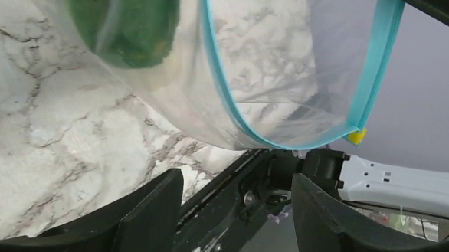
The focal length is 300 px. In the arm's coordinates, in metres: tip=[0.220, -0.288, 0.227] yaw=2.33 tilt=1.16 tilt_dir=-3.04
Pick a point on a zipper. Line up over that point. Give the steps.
Zipper: pixel (222, 84)
Going straight down, the gripper lands at: (51, 154)
Error right in the image ≈ -0.041 m (as if seen from straight overhead; perspective puts the point's pixel right of the landing spot)
Error up in the image ≈ 0.041 m
Image right, in the arm's axes = (cos(yaw), sin(yaw)) = (cos(2.33), sin(2.33)) = (-0.688, 0.725)
Image up, in the arm's axes = (-sin(yaw), cos(yaw)) = (-0.725, -0.688)
Move = error right * image right + error up * image up = -0.041 * (-0.688, 0.725) + 0.041 * (-0.725, -0.688) = (-0.002, -0.058) m
Target = tip + move = (0.220, -0.288) + (-0.002, -0.058) = (0.218, -0.346) m
Length of the move = sqrt((-0.002)^2 + (-0.058)^2) = 0.058 m
Lined up already (within 0.02 m)? 0.058 >= 0.02, so no
